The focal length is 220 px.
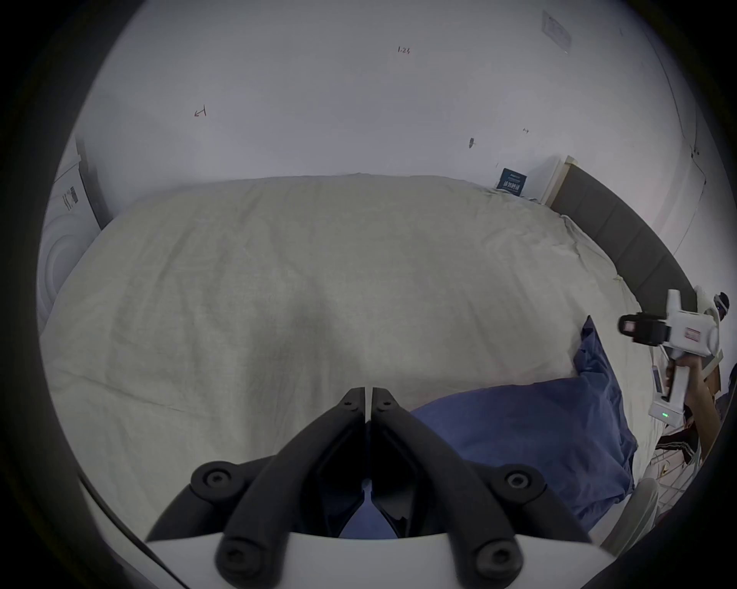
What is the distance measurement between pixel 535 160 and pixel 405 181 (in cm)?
74.7

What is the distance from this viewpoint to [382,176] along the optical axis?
65.4cm

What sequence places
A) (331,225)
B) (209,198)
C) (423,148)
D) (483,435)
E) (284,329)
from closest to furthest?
(483,435)
(284,329)
(331,225)
(209,198)
(423,148)

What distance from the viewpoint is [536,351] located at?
10.71 inches

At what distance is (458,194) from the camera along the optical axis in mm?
635

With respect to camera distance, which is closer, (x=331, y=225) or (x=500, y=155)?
(x=331, y=225)

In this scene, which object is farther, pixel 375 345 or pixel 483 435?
pixel 375 345

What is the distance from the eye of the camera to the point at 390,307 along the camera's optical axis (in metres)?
0.29

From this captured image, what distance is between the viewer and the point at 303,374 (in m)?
0.22

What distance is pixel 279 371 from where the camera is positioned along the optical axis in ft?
0.70

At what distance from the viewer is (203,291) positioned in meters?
0.26

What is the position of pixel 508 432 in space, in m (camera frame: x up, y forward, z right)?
(-0.151, 0.176, 0.153)

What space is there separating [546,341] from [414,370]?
25.5 centimetres

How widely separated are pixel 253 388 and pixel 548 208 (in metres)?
1.29

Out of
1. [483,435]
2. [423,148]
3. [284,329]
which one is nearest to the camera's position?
[483,435]

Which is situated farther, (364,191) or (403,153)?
(403,153)

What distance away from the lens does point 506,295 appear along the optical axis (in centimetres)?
34.3

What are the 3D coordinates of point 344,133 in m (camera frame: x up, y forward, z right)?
(0.527, 0.578, -0.080)

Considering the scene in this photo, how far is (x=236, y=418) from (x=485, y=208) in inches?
30.10

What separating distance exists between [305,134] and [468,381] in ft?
2.53

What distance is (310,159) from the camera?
2.050ft

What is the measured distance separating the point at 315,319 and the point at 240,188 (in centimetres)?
52.6

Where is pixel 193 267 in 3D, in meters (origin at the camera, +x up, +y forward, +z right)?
(0.047, 0.290, -0.298)
